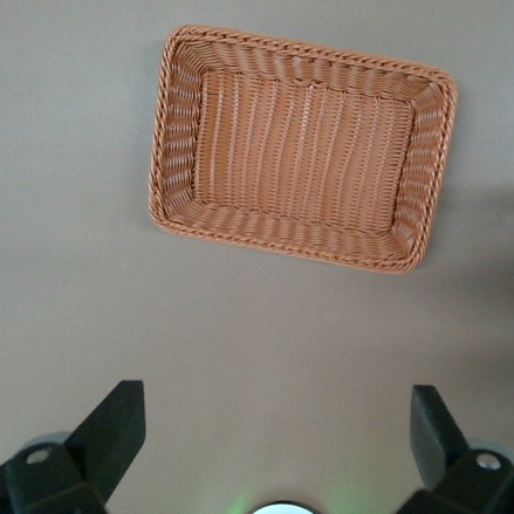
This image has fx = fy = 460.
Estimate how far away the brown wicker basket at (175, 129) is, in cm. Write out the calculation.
Actual size ≈ 34.5 cm
Opposite edges: (155, 123), (441, 175)
Size in pixels = sqrt((441 - 155)^2 + (175 - 123)^2) = 291 px
Distance = focal length * actual size / size in pixels = 460 * 34.5 / 291 = 54.5 cm
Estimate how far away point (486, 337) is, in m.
0.633
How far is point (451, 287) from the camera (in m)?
0.621
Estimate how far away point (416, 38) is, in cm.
56.1
